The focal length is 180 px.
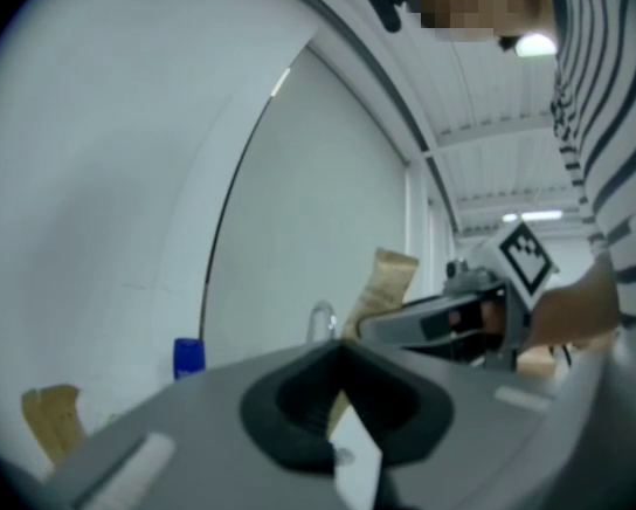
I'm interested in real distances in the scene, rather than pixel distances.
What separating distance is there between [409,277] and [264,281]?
51.8cm

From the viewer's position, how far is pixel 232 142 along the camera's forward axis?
1.210 feet

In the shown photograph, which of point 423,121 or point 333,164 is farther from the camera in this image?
point 423,121

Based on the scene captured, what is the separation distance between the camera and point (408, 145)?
1497 millimetres

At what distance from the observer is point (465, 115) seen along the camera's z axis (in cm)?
114.4

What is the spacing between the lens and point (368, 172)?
1.130m

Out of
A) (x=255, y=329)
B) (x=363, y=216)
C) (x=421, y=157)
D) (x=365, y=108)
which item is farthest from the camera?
(x=421, y=157)

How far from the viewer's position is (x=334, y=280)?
32.89 inches

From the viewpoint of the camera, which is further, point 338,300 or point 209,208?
point 338,300

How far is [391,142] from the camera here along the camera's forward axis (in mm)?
1485

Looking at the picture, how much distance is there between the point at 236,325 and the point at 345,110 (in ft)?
4.454

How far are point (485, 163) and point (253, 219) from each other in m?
2.865

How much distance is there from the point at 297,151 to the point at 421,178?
59.20 inches

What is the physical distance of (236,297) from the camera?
523 mm

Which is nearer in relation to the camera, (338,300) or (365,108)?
(338,300)

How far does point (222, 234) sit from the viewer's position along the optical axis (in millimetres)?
505

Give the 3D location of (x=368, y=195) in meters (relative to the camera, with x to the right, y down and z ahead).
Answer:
(0.334, -0.397, 1.107)

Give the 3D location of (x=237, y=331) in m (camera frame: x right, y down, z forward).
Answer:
(-0.253, 0.238, 0.512)

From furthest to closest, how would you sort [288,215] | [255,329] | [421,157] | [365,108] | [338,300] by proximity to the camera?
[421,157], [365,108], [338,300], [288,215], [255,329]

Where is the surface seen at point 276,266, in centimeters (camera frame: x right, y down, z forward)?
(-14.8, 4.0, 62.6)

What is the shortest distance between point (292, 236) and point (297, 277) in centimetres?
16.0

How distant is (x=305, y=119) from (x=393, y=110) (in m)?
0.993

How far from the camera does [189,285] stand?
1.026 ft
